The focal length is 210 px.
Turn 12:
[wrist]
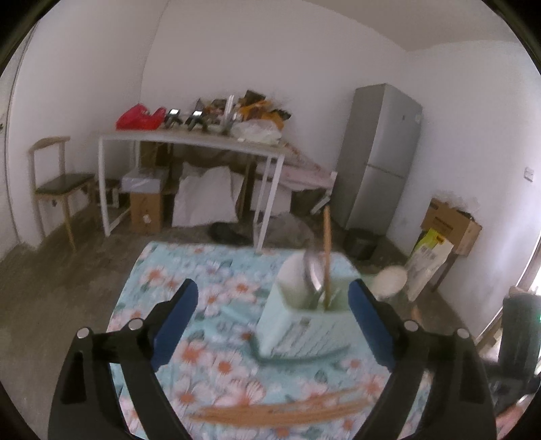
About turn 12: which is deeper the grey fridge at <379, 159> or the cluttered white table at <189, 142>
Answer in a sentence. My answer is the grey fridge.
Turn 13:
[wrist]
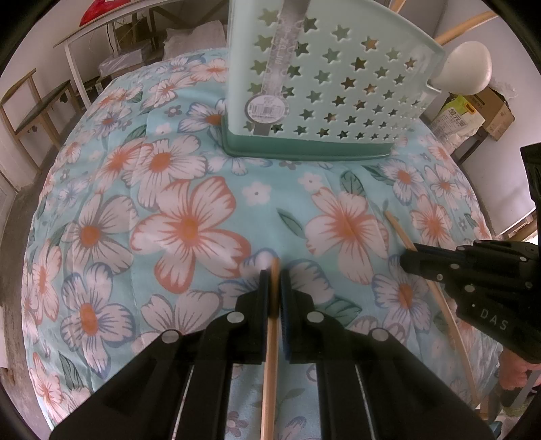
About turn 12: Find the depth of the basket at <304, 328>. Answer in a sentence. The camera is 21.4 cm from the basket at <304, 328>.
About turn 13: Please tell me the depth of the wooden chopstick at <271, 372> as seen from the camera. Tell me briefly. 8.9 cm from the camera.
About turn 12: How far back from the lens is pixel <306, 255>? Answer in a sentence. Its depth is about 24.1 cm.
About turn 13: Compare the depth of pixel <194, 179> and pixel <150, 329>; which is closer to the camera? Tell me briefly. Closer: pixel <150, 329>
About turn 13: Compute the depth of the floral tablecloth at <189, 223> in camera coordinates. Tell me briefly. 11.7 cm or so.
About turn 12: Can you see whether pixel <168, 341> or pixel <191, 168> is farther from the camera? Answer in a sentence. Pixel <191, 168> is deeper.
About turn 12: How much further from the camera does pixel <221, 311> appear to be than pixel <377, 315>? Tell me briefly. Estimated 24.5 cm.
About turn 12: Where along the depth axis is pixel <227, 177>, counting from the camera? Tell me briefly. Somewhere near 155.2 cm.
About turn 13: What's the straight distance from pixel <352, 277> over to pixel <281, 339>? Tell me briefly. Somewhere around 5.7 cm.
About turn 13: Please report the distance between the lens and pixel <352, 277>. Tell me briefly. Approximately 12.0 cm.
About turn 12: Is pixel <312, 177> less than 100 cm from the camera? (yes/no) No
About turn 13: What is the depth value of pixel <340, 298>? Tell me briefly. Around 11.3 cm.
